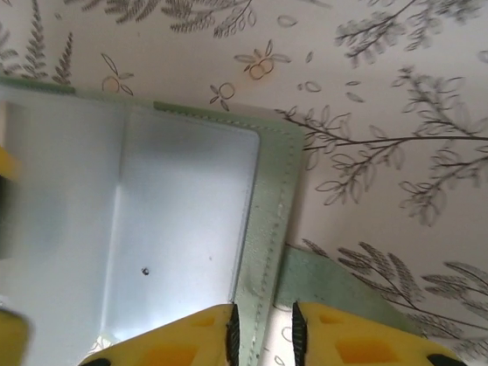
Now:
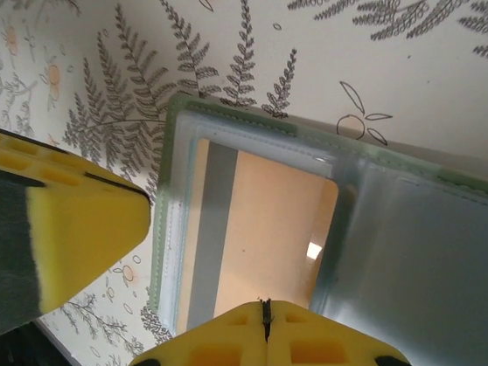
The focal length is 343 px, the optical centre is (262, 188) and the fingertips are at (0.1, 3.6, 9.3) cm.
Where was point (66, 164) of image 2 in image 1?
out of view
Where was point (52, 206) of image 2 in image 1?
out of view
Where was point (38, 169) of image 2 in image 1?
out of view
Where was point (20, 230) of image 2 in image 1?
out of view
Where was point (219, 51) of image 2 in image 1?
[18, 36]
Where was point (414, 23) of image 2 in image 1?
[139, 12]
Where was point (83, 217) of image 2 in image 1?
out of view
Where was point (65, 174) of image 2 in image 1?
out of view
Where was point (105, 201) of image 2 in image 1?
out of view
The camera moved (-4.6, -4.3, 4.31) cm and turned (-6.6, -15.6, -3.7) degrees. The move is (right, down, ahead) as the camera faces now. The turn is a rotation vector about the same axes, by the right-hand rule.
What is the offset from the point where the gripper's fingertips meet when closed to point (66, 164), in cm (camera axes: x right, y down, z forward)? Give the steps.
In image 1: out of view, so can't triangulate
Depth: about 11.2 cm
Right of the camera = (x - centre x) * depth / focal length = (66 - 262) * 11.2 / 343 = -6.4 cm
Down from the camera = (y - centre y) * depth / focal length = (164 - 188) * 11.2 / 343 = -0.8 cm
Offset = (right, down, depth) - fingertips = (-6.4, -0.8, 11.2) - (0.1, 3.6, 9.3) = (-6.5, -4.4, 1.9) cm
Between the fingers? no
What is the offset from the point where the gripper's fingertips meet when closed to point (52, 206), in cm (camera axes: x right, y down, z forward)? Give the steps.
In image 1: out of view, so can't triangulate
Depth: about 8.4 cm
Right of the camera = (x - centre x) * depth / focal length = (52 - 262) * 8.4 / 343 = -5.1 cm
Down from the camera = (y - centre y) * depth / focal length = (206 - 188) * 8.4 / 343 = 0.4 cm
Offset = (right, down, depth) - fingertips = (-5.1, 0.4, 8.4) - (0.1, 3.6, 9.3) = (-5.2, -3.2, -0.9) cm
Between the fingers? no
